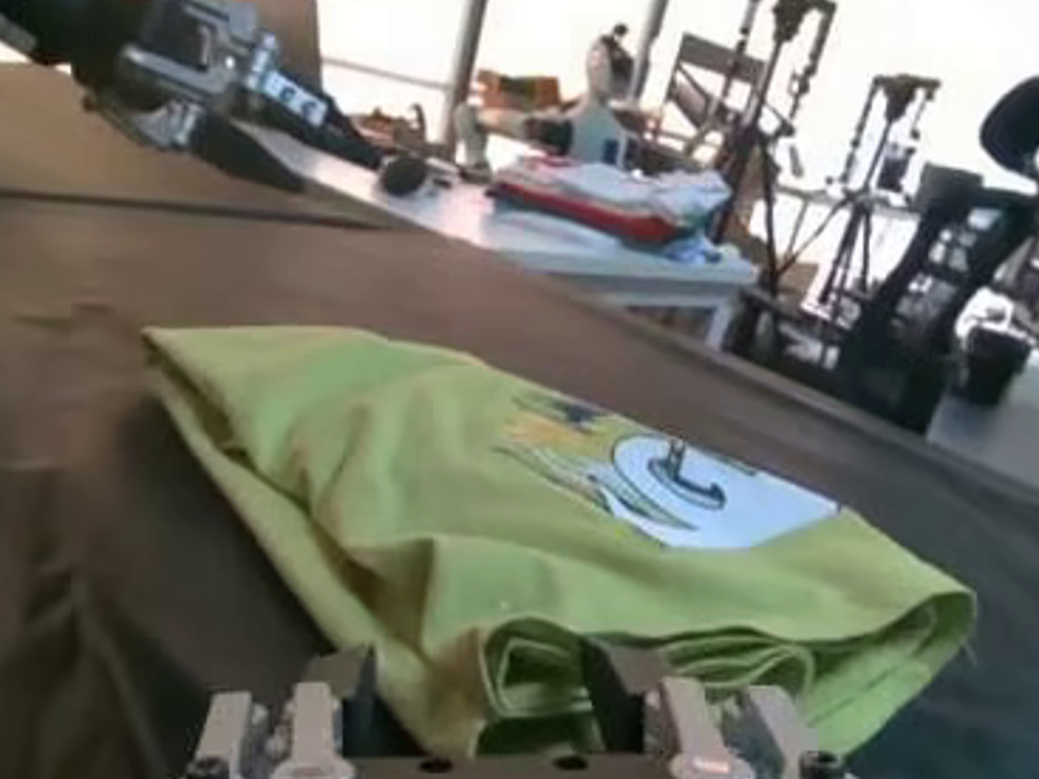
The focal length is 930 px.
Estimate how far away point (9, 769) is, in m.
0.218
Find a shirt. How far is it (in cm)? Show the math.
Pixel: (519, 525)
Edge pixels: (192, 453), (883, 722)
Size in the image = sqrt((883 - 192)**2 + (722 - 453)**2) = 742 px
Physical size ~ 24.6 cm
Depth = focal length * physical size / size in the image = 930 * 24.6 / 742 = 30.8 cm
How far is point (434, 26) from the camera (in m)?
4.283
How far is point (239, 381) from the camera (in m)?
0.363
